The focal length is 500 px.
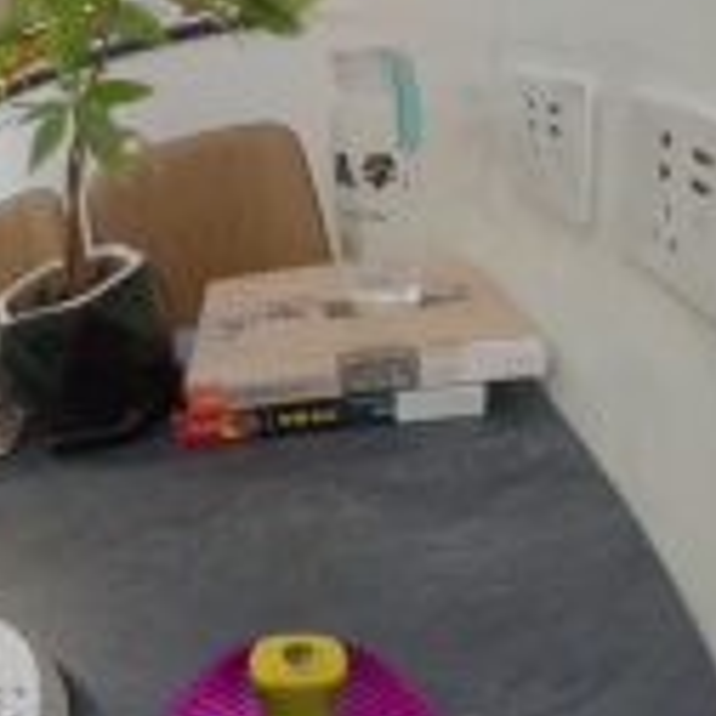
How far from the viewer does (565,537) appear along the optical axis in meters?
0.244

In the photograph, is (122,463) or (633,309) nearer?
(633,309)

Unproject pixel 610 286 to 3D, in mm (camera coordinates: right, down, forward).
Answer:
(144, -46, 255)

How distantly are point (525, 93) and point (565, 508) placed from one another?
257 millimetres

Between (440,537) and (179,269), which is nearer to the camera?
(440,537)

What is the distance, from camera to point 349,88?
0.944 feet

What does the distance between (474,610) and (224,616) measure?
4.85 inches

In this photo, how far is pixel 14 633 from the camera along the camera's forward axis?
0.166 metres

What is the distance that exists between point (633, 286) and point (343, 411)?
0.194m

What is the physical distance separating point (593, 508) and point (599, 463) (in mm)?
40

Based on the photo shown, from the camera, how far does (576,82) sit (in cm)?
22.0

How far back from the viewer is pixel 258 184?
0.834 metres

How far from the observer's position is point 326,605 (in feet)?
0.716

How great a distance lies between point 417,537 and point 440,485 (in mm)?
40

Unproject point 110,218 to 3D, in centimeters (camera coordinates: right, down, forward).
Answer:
(-41.7, -26.1, 77.2)

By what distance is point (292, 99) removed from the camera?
115.9 centimetres

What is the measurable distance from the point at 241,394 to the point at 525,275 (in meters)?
0.220

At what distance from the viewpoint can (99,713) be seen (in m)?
0.163

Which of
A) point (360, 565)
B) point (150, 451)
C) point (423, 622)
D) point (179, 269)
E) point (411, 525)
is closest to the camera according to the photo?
point (423, 622)

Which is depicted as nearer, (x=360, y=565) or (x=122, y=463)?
(x=360, y=565)

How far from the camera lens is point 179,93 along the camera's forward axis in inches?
44.63

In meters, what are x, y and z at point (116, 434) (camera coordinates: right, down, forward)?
(-0.169, 0.050, 0.318)

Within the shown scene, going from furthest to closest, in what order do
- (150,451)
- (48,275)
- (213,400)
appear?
(48,275)
(150,451)
(213,400)
